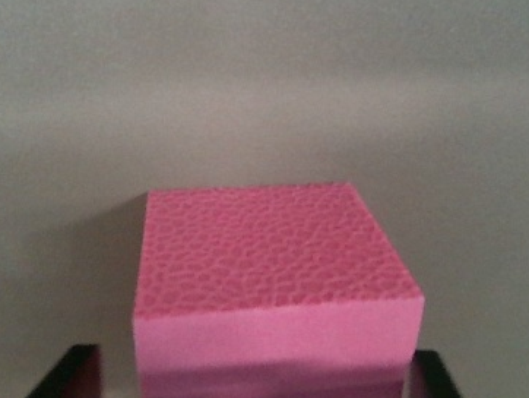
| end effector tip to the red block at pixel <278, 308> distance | 60 millimetres |
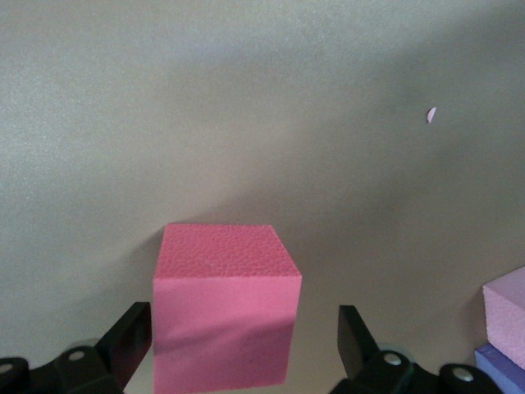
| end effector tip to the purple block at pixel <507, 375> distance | 217 millimetres |
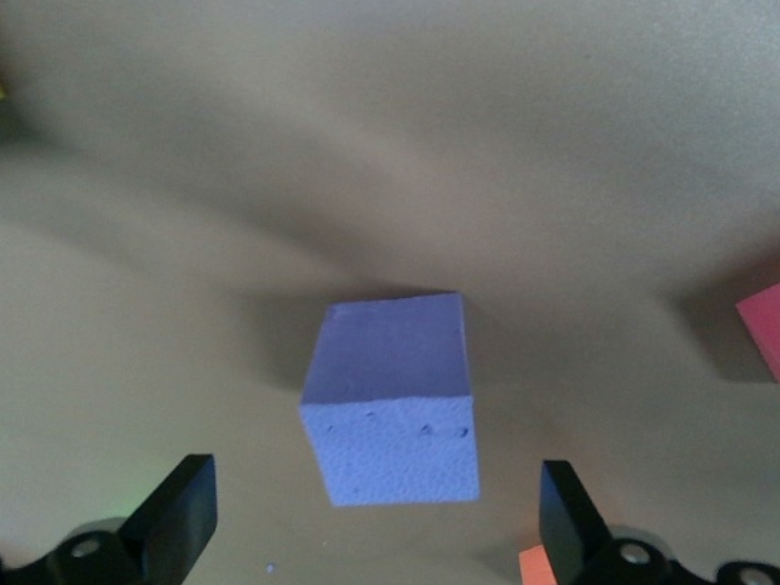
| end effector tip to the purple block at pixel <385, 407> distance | 34 millimetres |
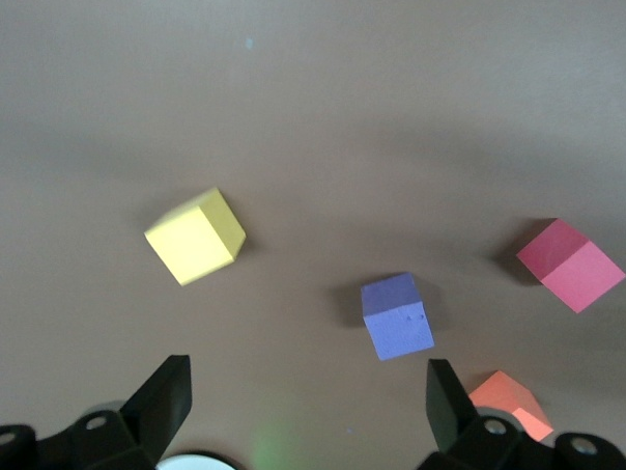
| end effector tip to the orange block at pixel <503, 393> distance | 413 millimetres |
